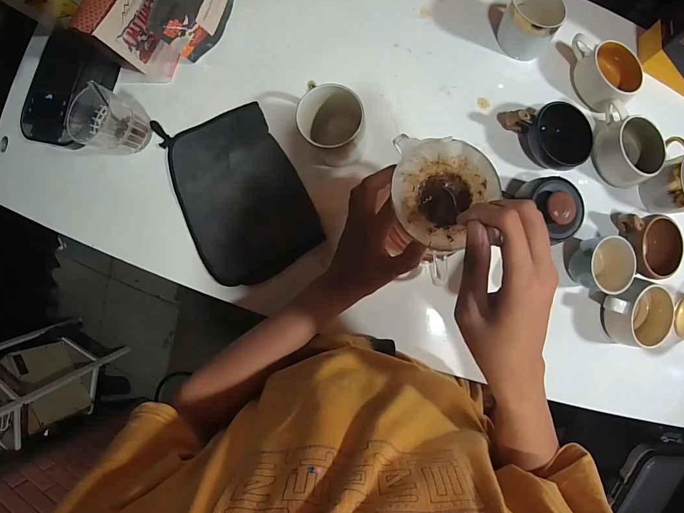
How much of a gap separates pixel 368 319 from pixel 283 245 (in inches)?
5.59

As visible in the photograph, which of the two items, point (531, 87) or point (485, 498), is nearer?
point (485, 498)

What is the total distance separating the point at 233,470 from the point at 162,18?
0.491m

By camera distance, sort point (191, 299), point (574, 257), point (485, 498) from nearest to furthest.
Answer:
point (485, 498), point (574, 257), point (191, 299)

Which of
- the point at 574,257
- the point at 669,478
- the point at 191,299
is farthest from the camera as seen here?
the point at 191,299

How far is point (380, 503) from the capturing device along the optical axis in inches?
8.59

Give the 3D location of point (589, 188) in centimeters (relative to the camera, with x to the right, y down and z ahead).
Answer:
(34.5, -9.2, 47.6)

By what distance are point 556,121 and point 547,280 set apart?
290 millimetres

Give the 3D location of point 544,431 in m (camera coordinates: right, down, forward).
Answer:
(0.191, 0.163, 0.315)

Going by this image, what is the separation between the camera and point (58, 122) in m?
0.510

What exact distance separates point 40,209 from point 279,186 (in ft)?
1.539

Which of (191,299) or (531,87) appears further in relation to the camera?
(191,299)

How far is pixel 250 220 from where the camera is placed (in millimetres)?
510

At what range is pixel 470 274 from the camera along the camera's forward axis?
0.262 meters

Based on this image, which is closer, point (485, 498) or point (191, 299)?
point (485, 498)

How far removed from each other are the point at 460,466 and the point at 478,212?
18.9 cm

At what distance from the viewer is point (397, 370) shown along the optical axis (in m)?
0.394

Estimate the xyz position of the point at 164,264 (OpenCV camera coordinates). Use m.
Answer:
(-0.251, 0.012, 0.531)

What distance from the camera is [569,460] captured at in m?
0.313

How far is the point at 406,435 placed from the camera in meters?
0.304

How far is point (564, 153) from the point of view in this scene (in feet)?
1.398

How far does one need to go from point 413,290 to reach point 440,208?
6.10 inches

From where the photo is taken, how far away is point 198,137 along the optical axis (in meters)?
0.517
